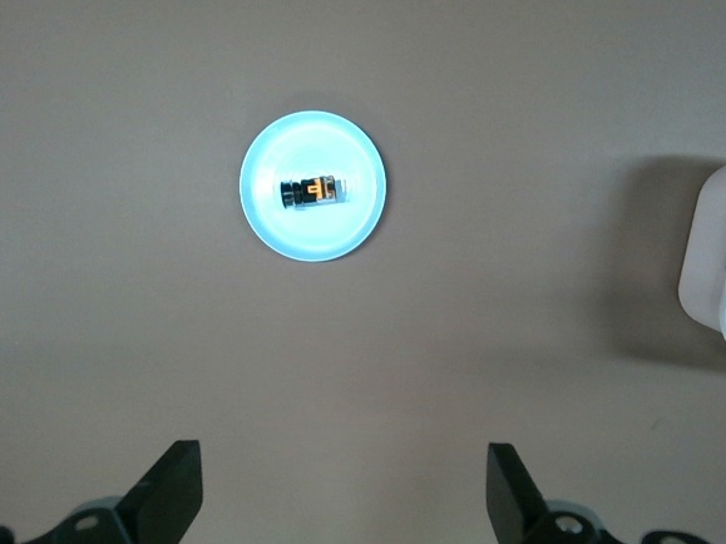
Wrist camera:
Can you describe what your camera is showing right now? A small black and orange part with a clear end sits on a round, light blue dish on a plain grey surface, with a white object partly in view at the right and two dark gripper fingers at the bottom.
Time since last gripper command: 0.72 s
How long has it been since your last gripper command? It has been 0.72 s since my last gripper command.
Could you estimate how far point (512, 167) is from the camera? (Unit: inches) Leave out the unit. 23.6
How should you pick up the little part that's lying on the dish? Gently, gripping across its narrow sides.
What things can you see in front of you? Round blue dish, small black and orange part, white rounded object, gripper fingers.
